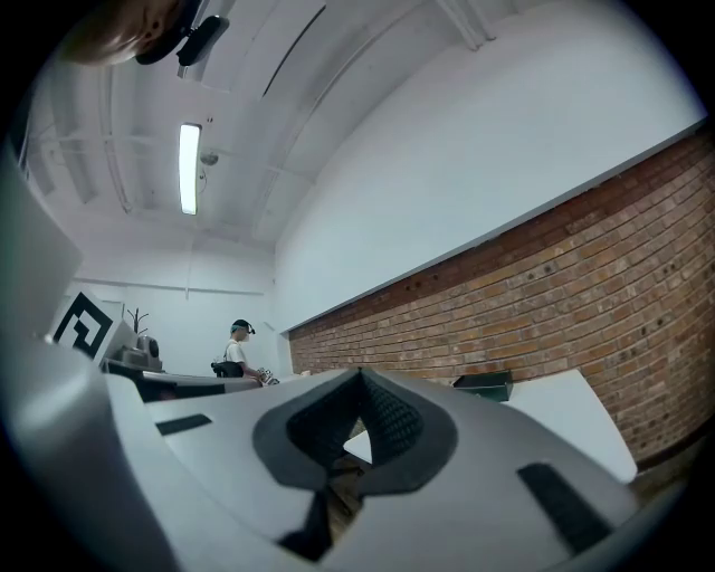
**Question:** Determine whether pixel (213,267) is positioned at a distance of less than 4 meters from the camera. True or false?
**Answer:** True

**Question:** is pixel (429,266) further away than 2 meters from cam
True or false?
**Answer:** False

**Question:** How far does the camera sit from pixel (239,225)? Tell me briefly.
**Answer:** I'd say 2.58 meters.

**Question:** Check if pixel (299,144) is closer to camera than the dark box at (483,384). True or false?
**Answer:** False

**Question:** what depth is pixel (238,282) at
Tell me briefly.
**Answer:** Close to 2.64 meters.

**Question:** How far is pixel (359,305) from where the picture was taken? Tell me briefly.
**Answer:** 1.40 meters from the camera.

